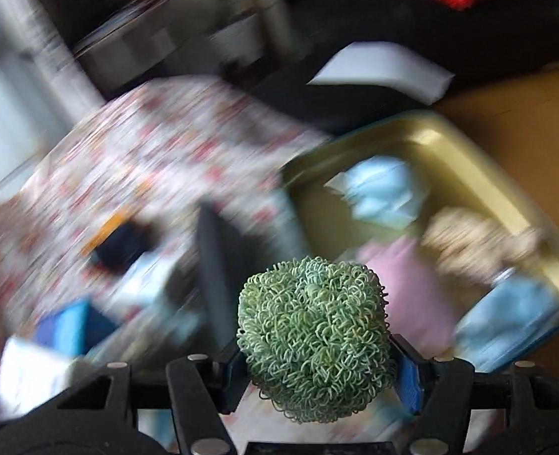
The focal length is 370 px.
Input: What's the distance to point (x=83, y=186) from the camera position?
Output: Point (x=83, y=186) is at a depth of 561 millimetres.
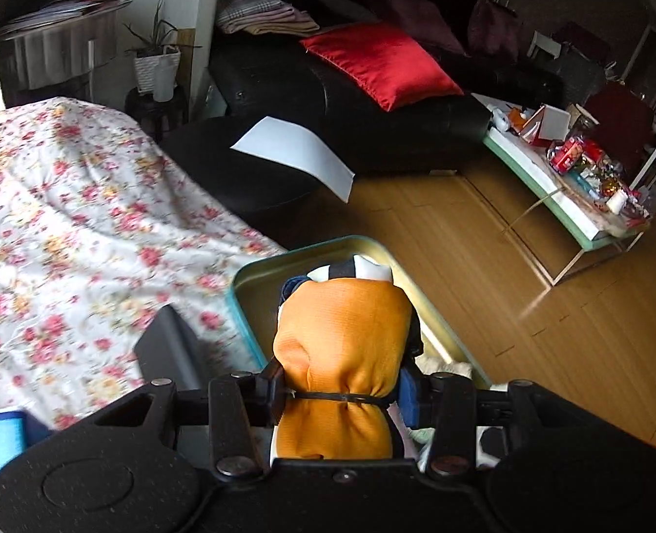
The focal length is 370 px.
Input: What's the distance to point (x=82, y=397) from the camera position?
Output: Point (x=82, y=397) is at a depth of 243 millimetres.
